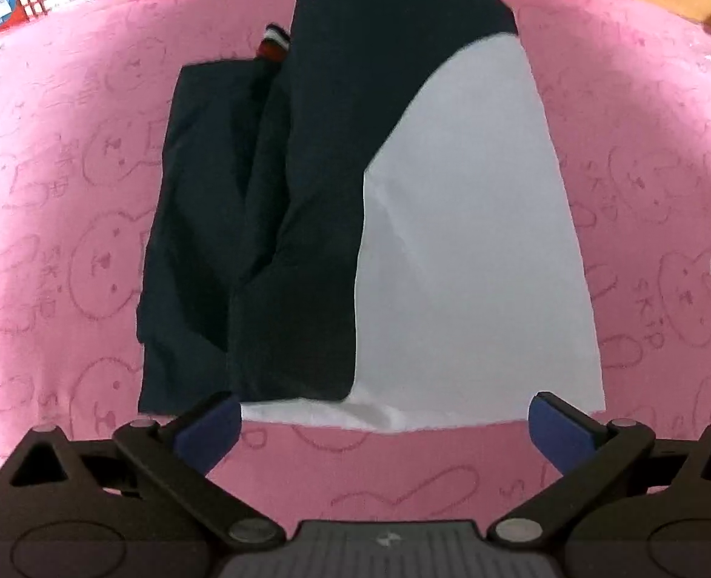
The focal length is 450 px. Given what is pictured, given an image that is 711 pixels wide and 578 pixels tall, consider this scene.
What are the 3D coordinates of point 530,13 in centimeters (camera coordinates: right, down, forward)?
(16.3, -26.5, 35.3)

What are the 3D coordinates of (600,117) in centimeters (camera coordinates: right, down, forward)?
(19.5, -13.9, 30.9)

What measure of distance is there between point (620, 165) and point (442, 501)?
0.882 ft

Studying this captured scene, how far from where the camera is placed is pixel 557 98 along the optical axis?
0.312m

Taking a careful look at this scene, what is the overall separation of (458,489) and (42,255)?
0.291m

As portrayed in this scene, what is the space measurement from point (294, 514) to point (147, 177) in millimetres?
221

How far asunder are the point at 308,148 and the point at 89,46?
0.949 ft

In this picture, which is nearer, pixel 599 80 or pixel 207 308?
pixel 207 308

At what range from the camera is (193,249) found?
0.232 meters

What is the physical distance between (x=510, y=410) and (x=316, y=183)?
14.7 centimetres

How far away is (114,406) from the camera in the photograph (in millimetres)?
219

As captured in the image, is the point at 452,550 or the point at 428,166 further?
the point at 428,166

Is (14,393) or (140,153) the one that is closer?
(14,393)

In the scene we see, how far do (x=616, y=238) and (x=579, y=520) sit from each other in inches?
10.36

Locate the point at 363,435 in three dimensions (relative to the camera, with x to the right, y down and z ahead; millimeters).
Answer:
(3, 74, 221)

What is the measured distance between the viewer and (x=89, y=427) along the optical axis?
0.214 m

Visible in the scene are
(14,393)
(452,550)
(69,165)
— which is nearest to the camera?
(452,550)

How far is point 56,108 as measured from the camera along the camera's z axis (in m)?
0.294

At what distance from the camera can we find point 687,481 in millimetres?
58

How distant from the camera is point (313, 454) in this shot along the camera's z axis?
21.7 cm

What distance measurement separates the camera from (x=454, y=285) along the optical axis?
22.2 centimetres

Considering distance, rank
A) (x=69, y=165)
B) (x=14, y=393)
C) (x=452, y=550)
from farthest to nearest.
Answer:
1. (x=69, y=165)
2. (x=14, y=393)
3. (x=452, y=550)

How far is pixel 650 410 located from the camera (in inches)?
9.07
